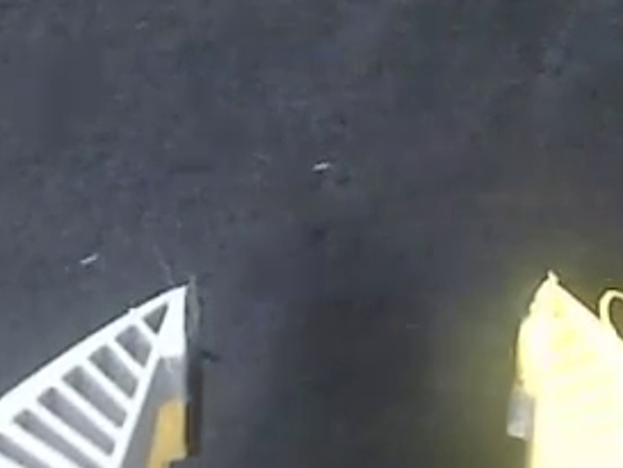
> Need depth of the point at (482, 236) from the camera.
13.9 cm
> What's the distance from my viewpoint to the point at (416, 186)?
14.0 cm
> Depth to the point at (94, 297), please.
14.4 cm
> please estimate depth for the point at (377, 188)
14.1 cm
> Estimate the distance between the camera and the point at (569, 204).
13.9 cm
